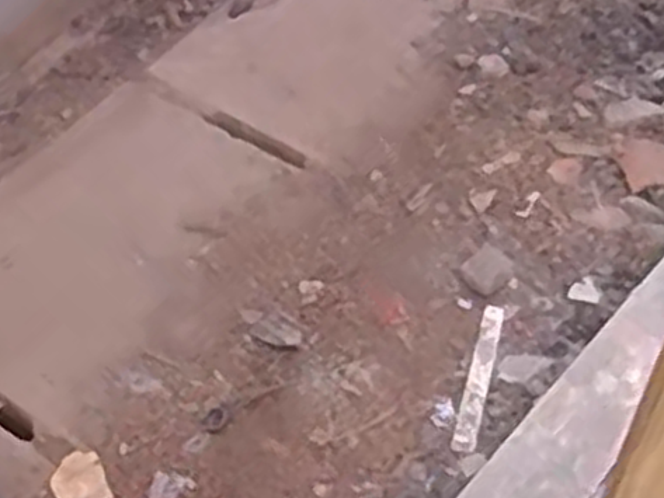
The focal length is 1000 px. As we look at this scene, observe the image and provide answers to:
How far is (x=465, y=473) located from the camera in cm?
114.7

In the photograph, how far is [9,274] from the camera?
145.6 cm

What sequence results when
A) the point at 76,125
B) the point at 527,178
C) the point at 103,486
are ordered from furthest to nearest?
1. the point at 76,125
2. the point at 527,178
3. the point at 103,486

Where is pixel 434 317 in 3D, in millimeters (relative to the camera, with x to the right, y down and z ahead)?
(135, 93, 1320)

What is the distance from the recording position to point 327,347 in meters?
1.299

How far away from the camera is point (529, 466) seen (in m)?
1.126

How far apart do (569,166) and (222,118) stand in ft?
1.835

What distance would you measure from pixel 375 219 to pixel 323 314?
0.698 ft

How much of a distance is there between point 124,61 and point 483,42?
0.618m

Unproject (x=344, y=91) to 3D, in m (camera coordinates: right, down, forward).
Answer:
(0.020, -0.256, 1.690)

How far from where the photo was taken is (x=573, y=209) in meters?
1.464

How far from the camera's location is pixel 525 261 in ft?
4.518

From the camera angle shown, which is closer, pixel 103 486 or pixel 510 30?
pixel 103 486

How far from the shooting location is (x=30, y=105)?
167.0cm

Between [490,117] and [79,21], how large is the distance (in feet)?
2.418

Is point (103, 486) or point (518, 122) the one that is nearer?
point (103, 486)

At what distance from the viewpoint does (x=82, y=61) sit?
1.749 m

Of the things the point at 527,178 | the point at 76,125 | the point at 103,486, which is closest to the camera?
the point at 103,486

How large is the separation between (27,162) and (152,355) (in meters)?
0.452

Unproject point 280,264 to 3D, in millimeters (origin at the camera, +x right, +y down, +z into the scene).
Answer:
(-76, 25, 1450)

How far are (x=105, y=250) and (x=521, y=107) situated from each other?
0.693 metres

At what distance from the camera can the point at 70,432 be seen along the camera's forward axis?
1272mm

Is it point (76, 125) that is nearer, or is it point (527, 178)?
point (527, 178)
